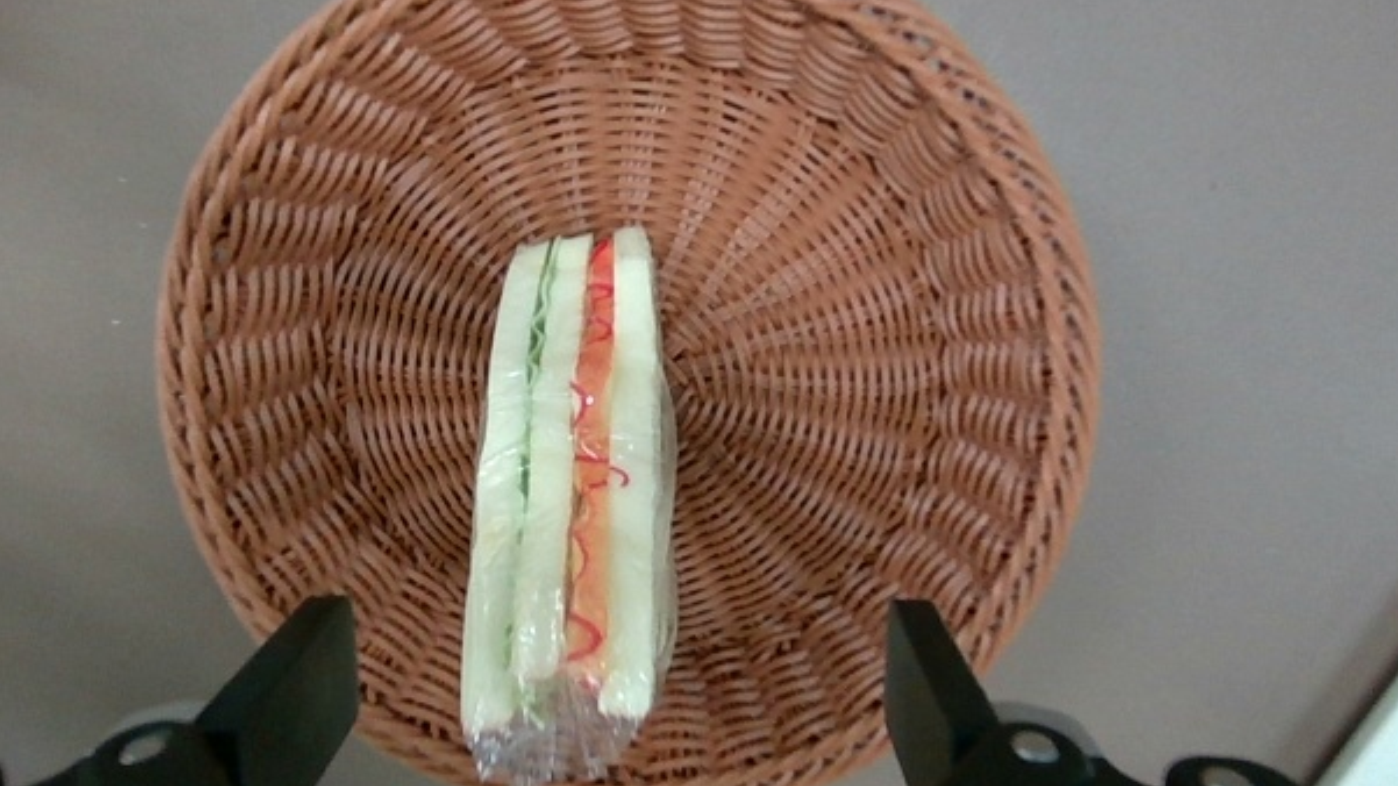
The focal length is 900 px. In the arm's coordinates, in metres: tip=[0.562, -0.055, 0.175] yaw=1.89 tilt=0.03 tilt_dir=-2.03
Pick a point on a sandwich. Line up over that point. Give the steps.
Sandwich: pixel (571, 496)
Going straight down, the gripper lands at: (656, 466)
Offset right in the picture ≈ -0.023 m
Offset up in the picture ≈ -0.005 m
Picture right, in the arm's axes = (cos(yaw), sin(yaw)) = (cos(1.89), sin(1.89)) = (-0.314, 0.949)
Picture up, in the arm's axes = (-sin(yaw), cos(yaw)) = (-0.949, -0.314)
Move = offset right · picture right + offset up · picture up = -0.023 · (-0.314, 0.949) + (-0.005) · (-0.949, -0.314) = (0.012, -0.020) m
New position = tip + move = (0.562, -0.055) + (0.012, -0.020) = (0.574, -0.075) m
Distance to move = √(0.012² + (-0.020)²) = 0.023 m
Lined up already (within 0.02 m)? 0.023 ≥ 0.02, so no
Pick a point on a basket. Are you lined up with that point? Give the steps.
Basket: pixel (873, 336)
Going straight down, the gripper lands at: (656, 466)
Offset right in the picture ≈ 0.071 m
Offset up in the picture ≈ 0.025 m
Picture right, in the arm's axes = (cos(yaw), sin(yaw)) = (cos(1.89), sin(1.89)) = (-0.314, 0.949)
Picture up, in the arm's axes = (-sin(yaw), cos(yaw)) = (-0.949, -0.314)
Move = offset right · picture right + offset up · picture up = 0.071 · (-0.314, 0.949) + 0.025 · (-0.949, -0.314) = (-0.046, 0.060) m
New position = tip + move = (0.562, -0.055) + (-0.046, 0.060) = (0.516, 0.005) m
Distance to move = √((-0.046)² + 0.060²) = 0.076 m
Lined up (within 0.02 m)? 0.076 ≥ 0.02, so no
